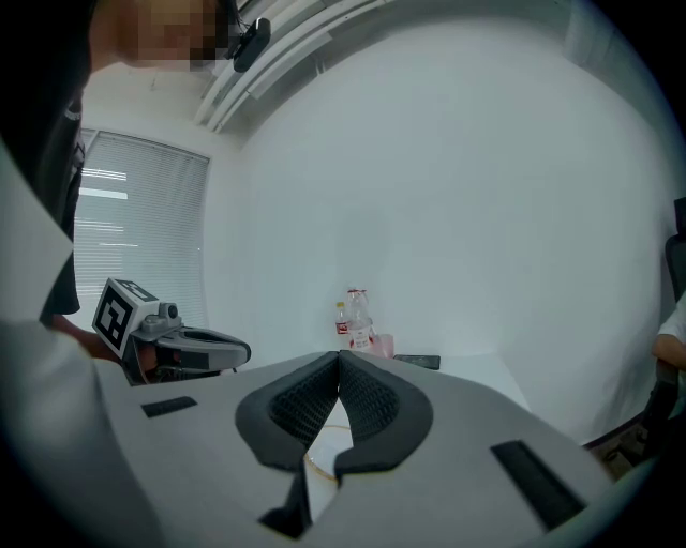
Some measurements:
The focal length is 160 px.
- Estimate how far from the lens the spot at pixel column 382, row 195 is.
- 23 inches
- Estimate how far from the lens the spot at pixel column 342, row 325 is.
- 25 inches
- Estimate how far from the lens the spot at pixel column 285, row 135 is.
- 35 inches
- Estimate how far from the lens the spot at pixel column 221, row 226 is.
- 45 inches
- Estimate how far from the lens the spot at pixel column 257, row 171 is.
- 41 inches
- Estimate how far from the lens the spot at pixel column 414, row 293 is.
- 21 inches
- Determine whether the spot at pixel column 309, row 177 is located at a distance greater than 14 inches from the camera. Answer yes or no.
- yes
